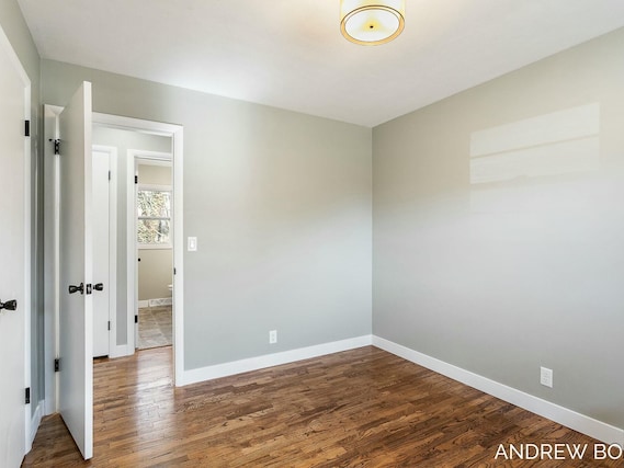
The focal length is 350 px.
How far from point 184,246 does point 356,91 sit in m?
2.01

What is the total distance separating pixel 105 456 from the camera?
2109mm

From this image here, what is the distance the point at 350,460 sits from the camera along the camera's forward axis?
6.61 feet

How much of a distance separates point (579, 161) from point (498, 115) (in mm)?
733

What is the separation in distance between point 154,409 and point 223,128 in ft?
7.76

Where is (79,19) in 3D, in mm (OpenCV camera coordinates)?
(-1359, -1260, 2127)

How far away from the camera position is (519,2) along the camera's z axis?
184 cm

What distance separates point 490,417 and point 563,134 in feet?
6.66

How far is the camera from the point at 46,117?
2.59 metres

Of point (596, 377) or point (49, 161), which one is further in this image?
point (49, 161)

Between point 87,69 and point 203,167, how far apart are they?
3.50 ft

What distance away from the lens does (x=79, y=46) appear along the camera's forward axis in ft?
7.97

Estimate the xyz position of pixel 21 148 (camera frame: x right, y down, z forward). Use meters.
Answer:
(-1.65, -0.49, 2.07)

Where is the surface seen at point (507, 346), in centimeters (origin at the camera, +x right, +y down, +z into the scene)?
(152, 88, 268)

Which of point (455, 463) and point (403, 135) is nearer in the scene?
point (455, 463)

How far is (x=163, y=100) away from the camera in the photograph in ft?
9.85

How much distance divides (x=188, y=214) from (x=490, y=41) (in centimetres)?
262

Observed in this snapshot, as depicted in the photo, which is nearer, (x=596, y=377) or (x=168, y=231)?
(x=596, y=377)

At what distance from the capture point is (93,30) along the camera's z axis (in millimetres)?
2238

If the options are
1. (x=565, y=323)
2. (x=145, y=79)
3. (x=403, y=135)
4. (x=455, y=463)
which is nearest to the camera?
(x=455, y=463)

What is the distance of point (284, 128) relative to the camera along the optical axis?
11.7ft

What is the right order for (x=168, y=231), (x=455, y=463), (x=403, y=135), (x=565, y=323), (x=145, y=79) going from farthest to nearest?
1. (x=168, y=231)
2. (x=403, y=135)
3. (x=145, y=79)
4. (x=565, y=323)
5. (x=455, y=463)

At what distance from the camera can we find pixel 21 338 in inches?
80.4
